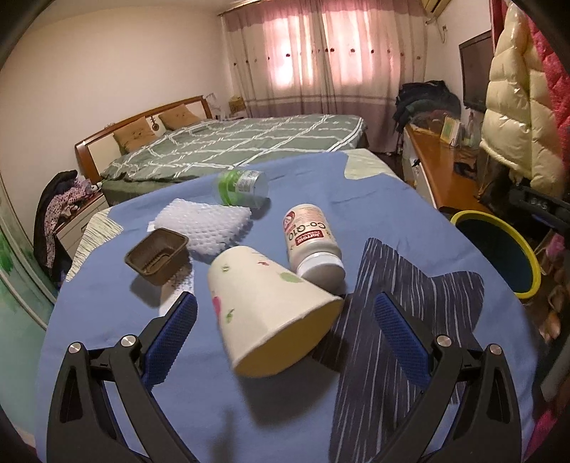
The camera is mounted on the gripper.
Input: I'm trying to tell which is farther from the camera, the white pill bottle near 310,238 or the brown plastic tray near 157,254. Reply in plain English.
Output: Depth comparison of the white pill bottle near 310,238 and the brown plastic tray near 157,254: the farther is the brown plastic tray.
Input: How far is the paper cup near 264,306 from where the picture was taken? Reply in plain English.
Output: Seen from the camera, the paper cup near 264,306 lies at a depth of 0.122 m.
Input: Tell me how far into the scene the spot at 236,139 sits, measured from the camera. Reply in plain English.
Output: In camera coordinates, the spot at 236,139 has a depth of 1.563 m.
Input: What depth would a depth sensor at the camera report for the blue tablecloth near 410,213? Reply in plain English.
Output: The blue tablecloth near 410,213 is at a depth of 0.266 m.
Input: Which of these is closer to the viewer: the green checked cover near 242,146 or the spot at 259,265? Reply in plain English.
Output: Between the green checked cover near 242,146 and the spot at 259,265, the lens is nearest to the spot at 259,265.
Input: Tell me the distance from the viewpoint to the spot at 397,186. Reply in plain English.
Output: Measured from the camera, the spot at 397,186 is 0.323 m away.
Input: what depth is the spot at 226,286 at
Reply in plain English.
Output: Looking through the camera, the spot at 226,286 is about 0.144 m away.
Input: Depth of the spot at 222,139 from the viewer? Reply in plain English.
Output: Looking through the camera, the spot at 222,139 is about 1.653 m away.
